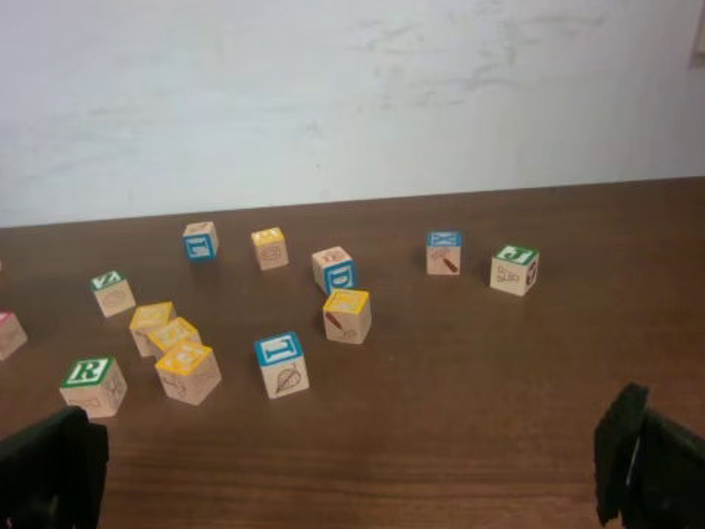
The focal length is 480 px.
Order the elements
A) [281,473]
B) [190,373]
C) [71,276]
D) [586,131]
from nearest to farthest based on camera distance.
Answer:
[281,473] < [190,373] < [71,276] < [586,131]

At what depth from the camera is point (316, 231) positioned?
1.863 ft

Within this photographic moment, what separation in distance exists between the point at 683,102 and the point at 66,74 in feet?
2.414

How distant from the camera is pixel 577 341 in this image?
0.365 meters

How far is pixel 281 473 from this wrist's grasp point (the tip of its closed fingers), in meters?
0.213

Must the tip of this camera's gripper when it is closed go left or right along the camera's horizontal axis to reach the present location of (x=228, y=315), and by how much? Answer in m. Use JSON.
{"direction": "left", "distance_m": 0.109}

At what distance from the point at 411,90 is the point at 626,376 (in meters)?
0.384

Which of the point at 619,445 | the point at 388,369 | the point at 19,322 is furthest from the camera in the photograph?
the point at 19,322

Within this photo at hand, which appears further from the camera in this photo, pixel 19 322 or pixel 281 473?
pixel 19 322

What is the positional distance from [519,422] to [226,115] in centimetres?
47.9

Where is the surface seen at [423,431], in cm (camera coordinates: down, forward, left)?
(10.6, 30.5, -4.5)

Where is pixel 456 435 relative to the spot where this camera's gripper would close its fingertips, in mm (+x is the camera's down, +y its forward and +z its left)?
(72, 205, -69)

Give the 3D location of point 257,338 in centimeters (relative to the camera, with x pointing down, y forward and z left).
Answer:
(6.2, 39.9, 8.1)

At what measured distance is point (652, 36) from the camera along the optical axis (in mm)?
530

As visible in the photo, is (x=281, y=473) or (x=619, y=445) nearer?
(x=619, y=445)

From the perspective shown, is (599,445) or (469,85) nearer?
(599,445)

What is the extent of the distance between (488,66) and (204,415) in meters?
0.475

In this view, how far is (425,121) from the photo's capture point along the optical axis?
0.583 metres

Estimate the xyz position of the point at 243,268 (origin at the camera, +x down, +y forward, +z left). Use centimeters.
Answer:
(0.4, 50.5, 11.8)

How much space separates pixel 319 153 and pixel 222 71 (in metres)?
0.152

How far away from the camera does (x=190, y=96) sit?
22.66 inches

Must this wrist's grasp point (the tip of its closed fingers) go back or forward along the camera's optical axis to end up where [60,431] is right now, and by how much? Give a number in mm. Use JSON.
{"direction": "back", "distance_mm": 17}

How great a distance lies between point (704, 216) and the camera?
1.700 feet

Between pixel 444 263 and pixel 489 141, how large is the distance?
0.218 m

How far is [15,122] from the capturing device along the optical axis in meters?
0.600

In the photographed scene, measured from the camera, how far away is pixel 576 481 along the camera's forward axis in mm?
267

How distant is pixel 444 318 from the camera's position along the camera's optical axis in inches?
15.86
